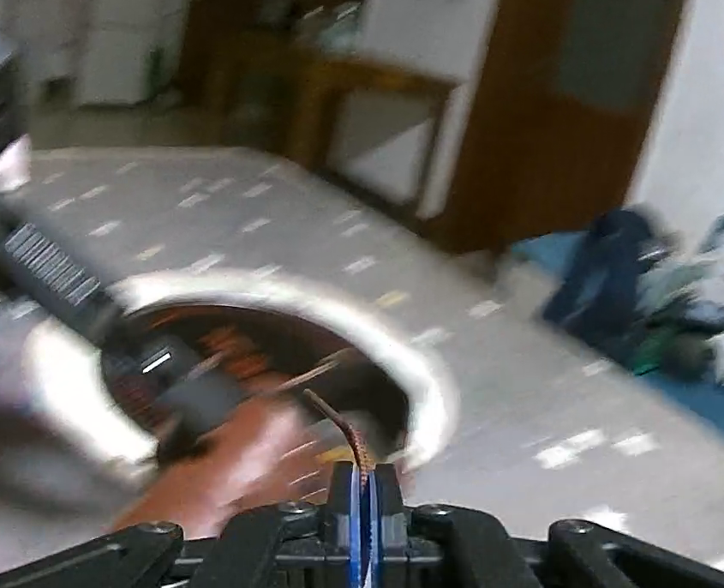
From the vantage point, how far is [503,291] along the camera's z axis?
1534 mm

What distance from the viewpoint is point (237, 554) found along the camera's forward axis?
0.081 meters

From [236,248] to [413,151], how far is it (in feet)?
7.820

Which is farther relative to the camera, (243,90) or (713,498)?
(243,90)

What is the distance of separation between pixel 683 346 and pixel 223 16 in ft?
13.332

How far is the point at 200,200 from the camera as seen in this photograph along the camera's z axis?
2.602 feet

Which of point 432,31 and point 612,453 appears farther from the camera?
point 432,31

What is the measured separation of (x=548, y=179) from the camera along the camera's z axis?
263.8 centimetres

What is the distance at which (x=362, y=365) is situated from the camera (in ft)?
1.148

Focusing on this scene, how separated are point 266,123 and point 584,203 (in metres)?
2.595

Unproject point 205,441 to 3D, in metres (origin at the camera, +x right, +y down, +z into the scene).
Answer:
(-0.066, 0.062, 0.258)

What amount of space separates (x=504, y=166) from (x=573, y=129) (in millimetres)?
386

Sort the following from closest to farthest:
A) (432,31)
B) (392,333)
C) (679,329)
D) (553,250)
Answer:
1. (392,333)
2. (679,329)
3. (553,250)
4. (432,31)

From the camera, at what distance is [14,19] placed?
151.42 inches

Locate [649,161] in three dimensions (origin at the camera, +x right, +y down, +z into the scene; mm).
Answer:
(1015, -477, 2059)

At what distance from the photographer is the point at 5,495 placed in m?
0.295

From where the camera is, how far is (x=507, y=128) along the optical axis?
8.873 ft
